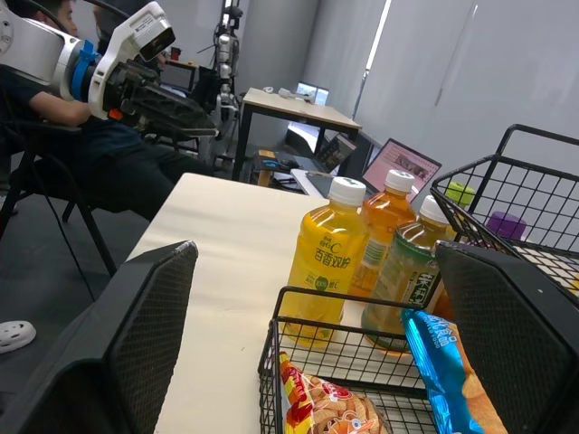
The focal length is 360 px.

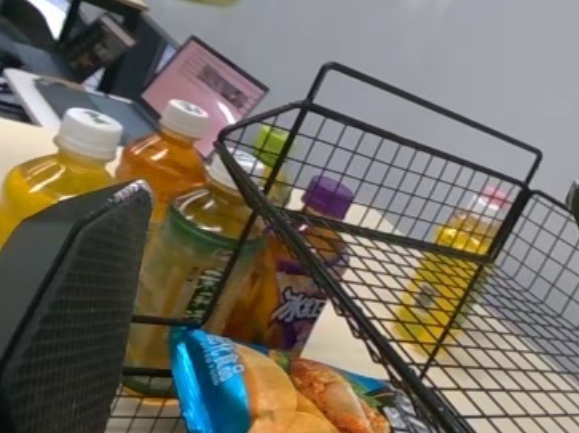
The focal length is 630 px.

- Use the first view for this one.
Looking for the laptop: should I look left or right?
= right
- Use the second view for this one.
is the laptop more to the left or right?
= left
